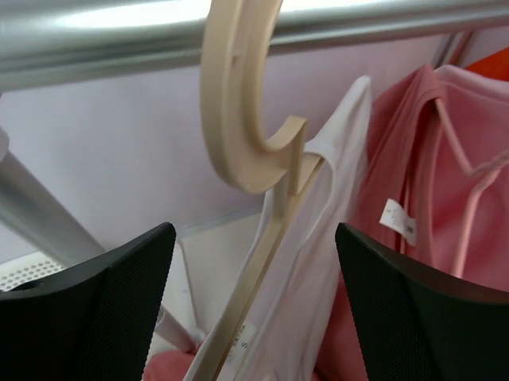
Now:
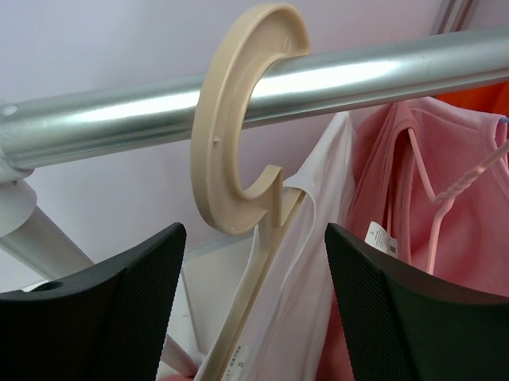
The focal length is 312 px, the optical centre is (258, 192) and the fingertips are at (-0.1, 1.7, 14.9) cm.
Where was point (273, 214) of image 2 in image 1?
[290, 178]
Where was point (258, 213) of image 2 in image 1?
[277, 172]
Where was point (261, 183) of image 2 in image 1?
[282, 135]
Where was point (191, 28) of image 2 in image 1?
out of view
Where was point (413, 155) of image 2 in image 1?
[439, 127]
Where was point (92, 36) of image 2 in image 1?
out of view
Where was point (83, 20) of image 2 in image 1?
out of view
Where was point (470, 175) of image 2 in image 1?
out of view
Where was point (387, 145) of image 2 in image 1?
[409, 118]
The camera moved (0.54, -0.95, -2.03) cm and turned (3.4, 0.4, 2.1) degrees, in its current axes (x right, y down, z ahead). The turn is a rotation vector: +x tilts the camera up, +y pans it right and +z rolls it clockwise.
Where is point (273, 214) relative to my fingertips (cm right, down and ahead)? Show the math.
Same point in image 1: (290, 178)
Lens distortion: small
With the camera's turn undone = (290, 178) rotated by (-3.4, -0.4, -2.1) degrees = (288, 195)
Parallax in y = 195 - 214 = -19 px
Pixels from centre = 195 - 192 = 3 px
Depth = (focal length * move down - pixels from centre * move ahead) / parallax = (312 * (-0.95) - 3 * (-2.03)) / (-19) = (-296.4 - (-6.09)) / (-19) = -290.31 / (-19) = 15.3 cm
Right of the camera = (x - centre x) * depth / focal length = (273 - 258) * 15.3 / 312 = 0.7 cm
Down from the camera = (y - centre y) * depth / focal length = (214 - 192) * 15.3 / 312 = 1.1 cm
Offset = (right, down, depth) - fingertips = (0.7, 1.1, 15.3) - (-0.1, 1.7, 14.9) = (0.8, -0.6, 0.4) cm
Between the fingers? maybe
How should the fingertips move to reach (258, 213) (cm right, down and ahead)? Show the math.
Same point in image 1: (277, 172)
Lens distortion: small
With the camera's turn undone = (277, 172) rotated by (-3.4, -0.4, -2.1) degrees = (274, 190)
Parallax in y = 190 - 213 = -23 px
Pixels from centre = 190 - 192 = -2 px
Depth = (focal length * move down - pixels from centre * move ahead) / parallax = (312 * (-0.95) - (-2) * (-2.03)) / (-23) = (-296.4 - 4.06) / (-23) = -300.46 / (-23) = 13.1 cm
Right of the camera = (x - centre x) * depth / focal length = (258 - 258) * 13.1 / 312 = 0.0 cm
Down from the camera = (y - centre y) * depth / focal length = (213 - 192) * 13.1 / 312 = 0.9 cm
Offset = (right, down, depth) - fingertips = (0.0, 0.9, 13.1) - (-0.1, 1.7, 14.9) = (0.1, -0.8, -1.8) cm
Between the fingers? no
